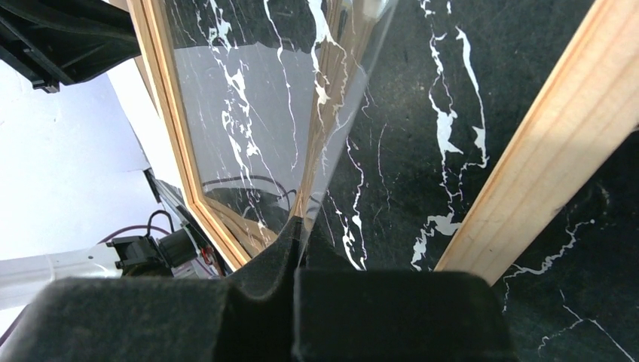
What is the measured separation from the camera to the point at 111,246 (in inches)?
20.11

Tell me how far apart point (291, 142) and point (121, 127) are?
73.3cm

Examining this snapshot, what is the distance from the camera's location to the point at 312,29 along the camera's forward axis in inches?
5.64

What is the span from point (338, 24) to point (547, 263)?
11.4 centimetres

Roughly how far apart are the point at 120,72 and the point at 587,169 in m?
0.623

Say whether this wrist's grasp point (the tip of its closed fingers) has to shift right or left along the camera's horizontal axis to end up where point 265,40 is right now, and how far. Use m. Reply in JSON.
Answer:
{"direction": "left", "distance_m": 0.021}

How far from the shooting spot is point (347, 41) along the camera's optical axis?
131 mm

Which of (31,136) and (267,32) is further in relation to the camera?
(31,136)

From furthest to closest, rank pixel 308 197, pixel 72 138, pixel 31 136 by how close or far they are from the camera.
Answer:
pixel 72 138 → pixel 31 136 → pixel 308 197

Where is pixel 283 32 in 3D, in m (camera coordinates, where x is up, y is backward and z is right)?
(0.075, -0.160, -0.018)

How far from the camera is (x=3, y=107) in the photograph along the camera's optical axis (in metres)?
0.630

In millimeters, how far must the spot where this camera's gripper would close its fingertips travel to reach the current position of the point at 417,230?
51

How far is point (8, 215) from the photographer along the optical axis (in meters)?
0.681

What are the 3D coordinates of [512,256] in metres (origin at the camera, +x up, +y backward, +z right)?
(-0.024, -0.108, 0.064)

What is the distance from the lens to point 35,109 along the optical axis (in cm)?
66.0

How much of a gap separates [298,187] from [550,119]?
157mm

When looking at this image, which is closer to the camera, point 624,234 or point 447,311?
point 447,311

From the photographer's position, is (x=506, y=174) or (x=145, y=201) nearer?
(x=506, y=174)

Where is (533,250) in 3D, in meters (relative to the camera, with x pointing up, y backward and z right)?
(-0.022, -0.106, 0.070)

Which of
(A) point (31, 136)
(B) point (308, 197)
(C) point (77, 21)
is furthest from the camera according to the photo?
(A) point (31, 136)

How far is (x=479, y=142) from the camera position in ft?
0.346

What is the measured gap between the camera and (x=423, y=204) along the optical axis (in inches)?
5.34

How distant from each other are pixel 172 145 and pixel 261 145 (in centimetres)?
19.5

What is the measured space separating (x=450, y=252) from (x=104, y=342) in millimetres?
119

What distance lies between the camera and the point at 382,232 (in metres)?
0.165

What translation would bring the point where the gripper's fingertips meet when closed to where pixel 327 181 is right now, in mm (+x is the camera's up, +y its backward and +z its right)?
(19, -36, 12)

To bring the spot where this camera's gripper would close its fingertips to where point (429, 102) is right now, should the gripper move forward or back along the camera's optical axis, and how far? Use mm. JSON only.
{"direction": "back", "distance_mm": 35}
